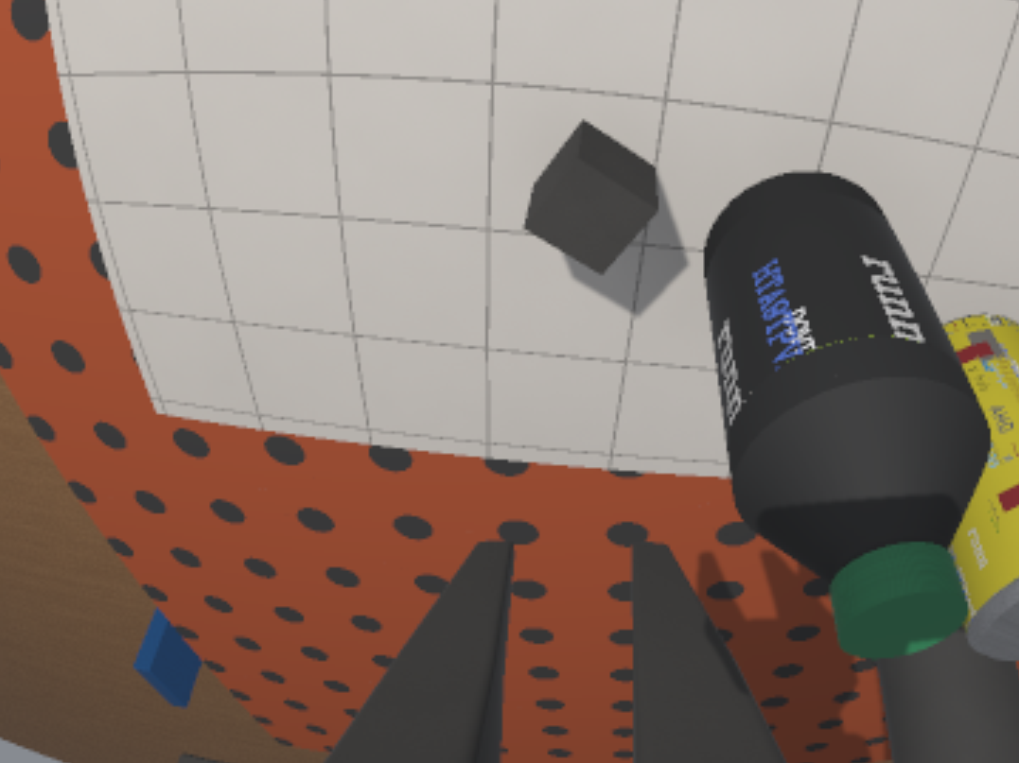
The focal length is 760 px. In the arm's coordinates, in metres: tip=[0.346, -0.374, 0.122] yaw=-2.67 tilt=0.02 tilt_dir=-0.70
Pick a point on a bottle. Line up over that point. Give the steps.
Bottle: at (844, 407)
Spot straight below the gripper: (594, 229)
Gap right in the image ~ 0.059 m
Gap up in the image ~ 0.001 m
Image right, in the arm's axes = (cos(yaw), sin(yaw)) = (cos(-2.67), sin(-2.67)) = (-0.891, -0.454)
Image up, in the arm's axes = (-sin(yaw), cos(yaw)) = (0.454, -0.891)
Move = gap right * image right + gap up * image up = 0.059 * (-0.891, -0.454) + 0.001 * (0.454, -0.891) = (-0.052, -0.028) m
Goal = tip + move = (0.346, -0.374) + (-0.052, -0.028) = (0.294, -0.402) m
Length of the move = sqrt((-0.052)**2 + (-0.028)**2) = 0.059 m
Lined up before moving (within 0.02 m)? 0.059 >= 0.02, so no
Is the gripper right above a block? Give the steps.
Block: at (591, 199)
Spot straight below the gripper: (594, 229)
Gap right in the image ~ 0.000 m
Gap up in the image ~ 0.010 m
Image right, in the arm's axes = (cos(yaw), sin(yaw)) = (cos(-2.67), sin(-2.67)) = (-0.891, -0.454)
Image up, in the arm's axes = (-sin(yaw), cos(yaw)) = (0.454, -0.891)
Move = gap right * image right + gap up * image up = 0.000 * (-0.891, -0.454) + 0.010 * (0.454, -0.891) = (0.005, -0.009) m
Goal = tip + move = (0.346, -0.374) + (0.005, -0.009) = (0.351, -0.383) m
Length of the move = sqrt(0.005**2 + (-0.009)**2) = 0.010 m
Lined up (within 0.02 m)? 0.010 < 0.02, so yes
